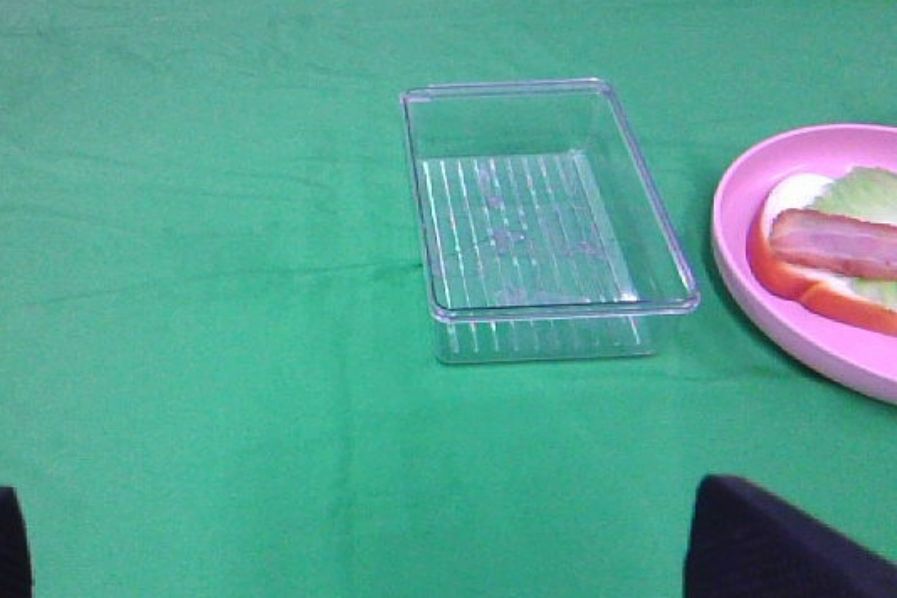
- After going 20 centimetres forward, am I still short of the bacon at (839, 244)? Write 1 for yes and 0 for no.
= 1
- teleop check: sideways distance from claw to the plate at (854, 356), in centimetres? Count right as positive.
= 26.6
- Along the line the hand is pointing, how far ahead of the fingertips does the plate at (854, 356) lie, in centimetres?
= 29.8
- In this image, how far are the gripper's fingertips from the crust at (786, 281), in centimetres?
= 41.7
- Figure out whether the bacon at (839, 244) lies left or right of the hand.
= right
